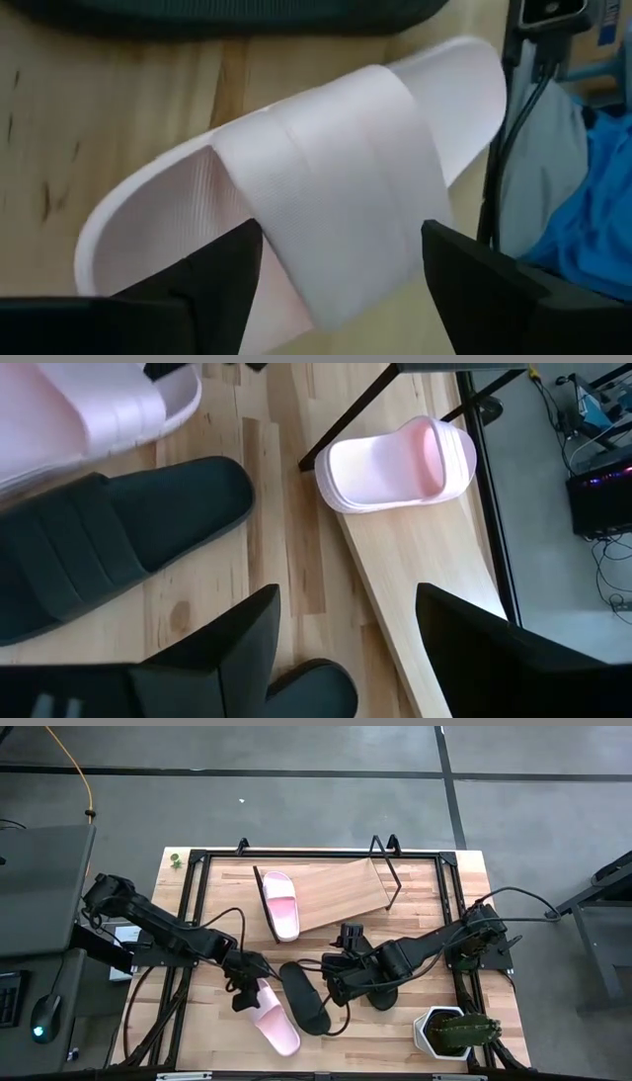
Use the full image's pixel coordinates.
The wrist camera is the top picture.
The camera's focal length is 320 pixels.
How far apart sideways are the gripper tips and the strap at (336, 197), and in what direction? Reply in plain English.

About 0.004 metres to the left.

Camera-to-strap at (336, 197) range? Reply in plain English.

Maybe 0.113 metres.

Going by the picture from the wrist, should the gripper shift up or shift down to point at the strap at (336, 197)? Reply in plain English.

Up, in its own frame.

